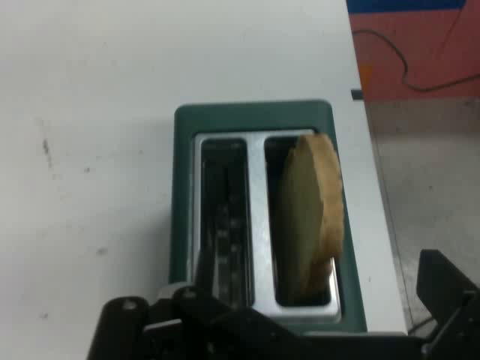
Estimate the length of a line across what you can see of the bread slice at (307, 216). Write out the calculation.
Real size: about 10.8 cm
Edge pixels: (307, 134), (307, 300)
Apparent size = 300 - 134 = 166 px
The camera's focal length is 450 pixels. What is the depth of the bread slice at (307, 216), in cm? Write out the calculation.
Depth = focal length * real size / apparent size = 450 * 10.8 / 166 = 29.3 cm
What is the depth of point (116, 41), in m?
0.601
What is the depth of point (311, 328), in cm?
27.4
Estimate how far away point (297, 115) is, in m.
0.349
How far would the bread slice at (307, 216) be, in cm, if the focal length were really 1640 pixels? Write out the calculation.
Depth = focal length * real size / apparent size = 1640 * 10.8 / 166 = 106.7 cm
